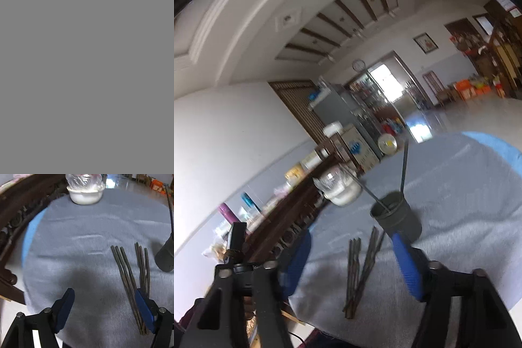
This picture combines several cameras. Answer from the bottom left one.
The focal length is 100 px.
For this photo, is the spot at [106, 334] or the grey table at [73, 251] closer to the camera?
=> spot at [106, 334]
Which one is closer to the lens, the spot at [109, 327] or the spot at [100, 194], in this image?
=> spot at [109, 327]
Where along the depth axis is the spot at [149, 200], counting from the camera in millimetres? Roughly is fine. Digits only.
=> 521
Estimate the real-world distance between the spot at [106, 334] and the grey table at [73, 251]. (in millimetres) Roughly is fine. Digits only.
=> 226
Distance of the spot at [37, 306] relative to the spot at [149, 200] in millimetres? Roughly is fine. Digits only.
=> 814
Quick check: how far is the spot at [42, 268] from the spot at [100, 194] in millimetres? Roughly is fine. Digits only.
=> 413
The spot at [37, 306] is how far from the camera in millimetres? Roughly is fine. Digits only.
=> 208
